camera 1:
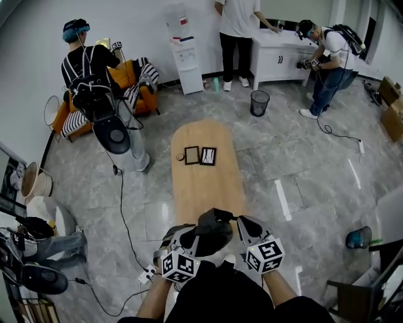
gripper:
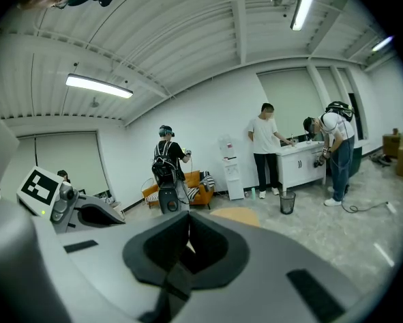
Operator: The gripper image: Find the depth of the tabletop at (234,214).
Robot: 0.89 metres
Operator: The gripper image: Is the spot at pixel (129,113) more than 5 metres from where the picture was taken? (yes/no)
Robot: no
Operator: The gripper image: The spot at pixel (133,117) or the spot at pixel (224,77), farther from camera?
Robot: the spot at pixel (133,117)
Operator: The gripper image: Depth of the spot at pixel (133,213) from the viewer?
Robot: 2.10 metres
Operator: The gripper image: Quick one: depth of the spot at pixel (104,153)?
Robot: 2.00 metres
